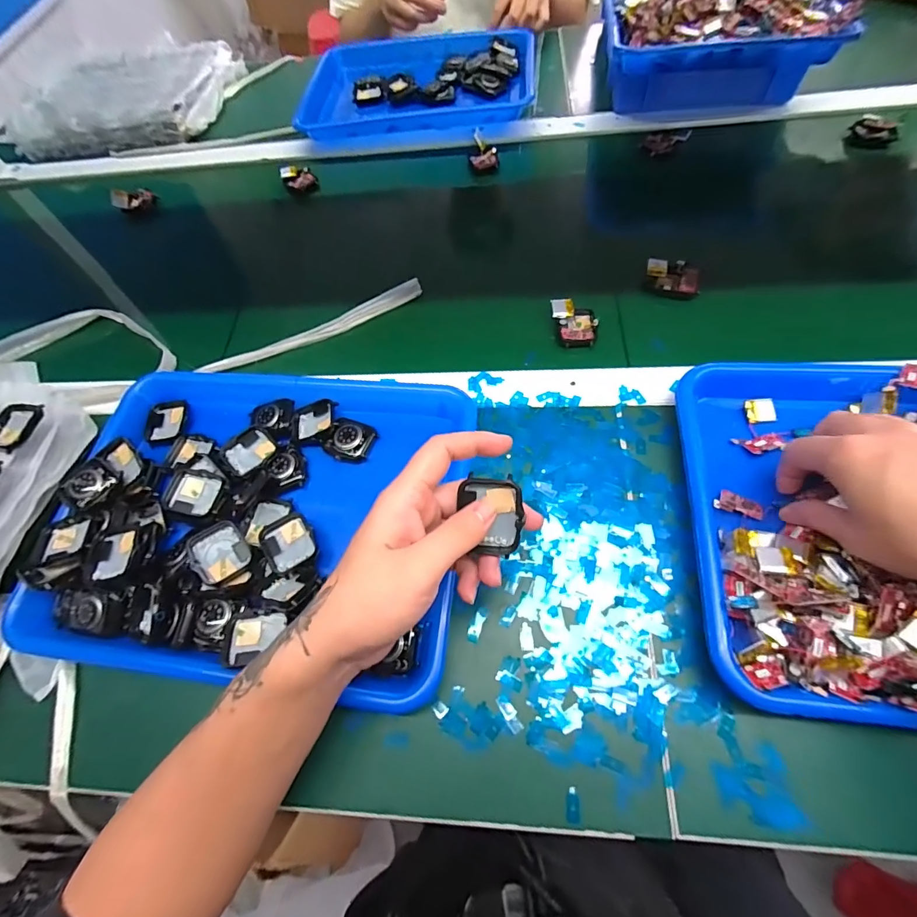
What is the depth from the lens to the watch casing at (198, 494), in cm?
36.7
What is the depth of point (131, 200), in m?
0.61
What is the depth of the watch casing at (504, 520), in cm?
26.1
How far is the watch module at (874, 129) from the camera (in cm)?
52.9
